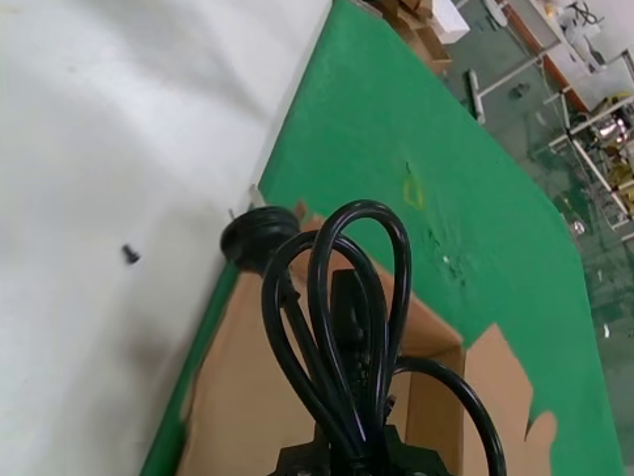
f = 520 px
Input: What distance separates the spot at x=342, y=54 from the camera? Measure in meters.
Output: 0.610 m.
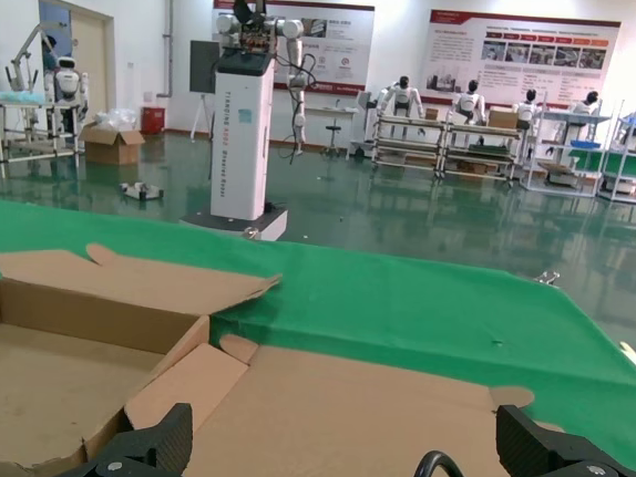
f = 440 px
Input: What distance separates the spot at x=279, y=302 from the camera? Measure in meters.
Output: 0.583 m.
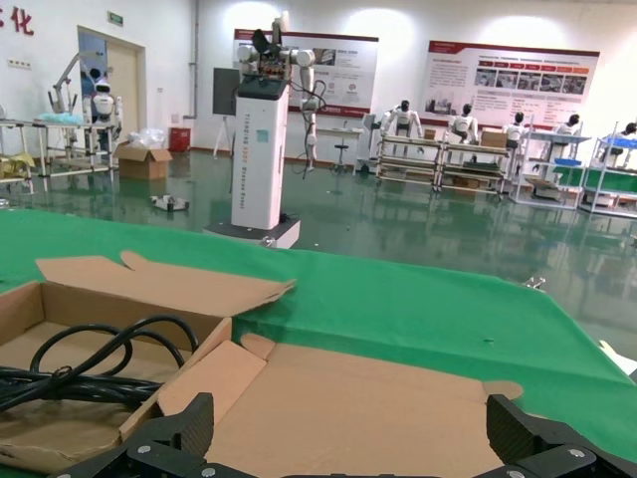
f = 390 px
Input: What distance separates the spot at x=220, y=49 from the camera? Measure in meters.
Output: 6.523 m.
